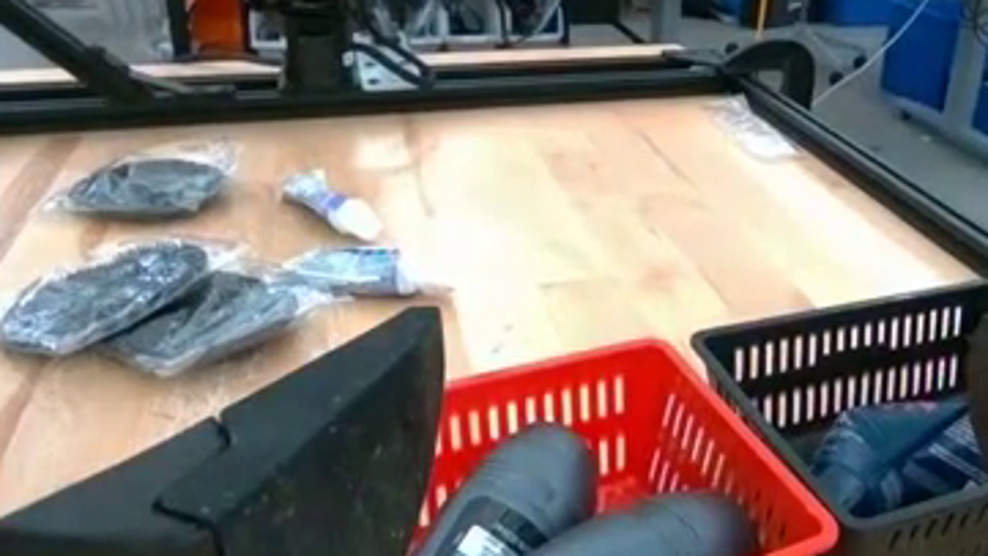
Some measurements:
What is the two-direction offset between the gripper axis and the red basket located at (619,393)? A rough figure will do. The in-plane displacement from the gripper axis to the red basket located at (619,393) amounts to 1 cm left and 13 cm down.
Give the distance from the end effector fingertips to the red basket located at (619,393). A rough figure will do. The red basket located at (619,393) is 22 cm away.
